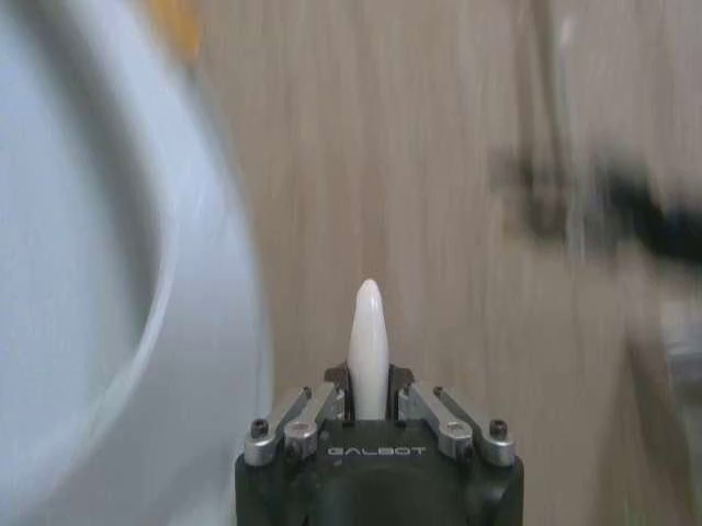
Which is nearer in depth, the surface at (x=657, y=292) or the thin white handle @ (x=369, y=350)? The thin white handle @ (x=369, y=350) is in front.
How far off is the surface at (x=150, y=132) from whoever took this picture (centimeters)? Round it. Looks like 25 centimeters.
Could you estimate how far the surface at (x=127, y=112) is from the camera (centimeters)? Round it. I'd say 25 centimeters.
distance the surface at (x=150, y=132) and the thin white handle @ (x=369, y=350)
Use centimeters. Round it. About 20 centimeters.
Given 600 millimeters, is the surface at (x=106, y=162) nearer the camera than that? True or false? true
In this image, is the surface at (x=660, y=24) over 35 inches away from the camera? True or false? false
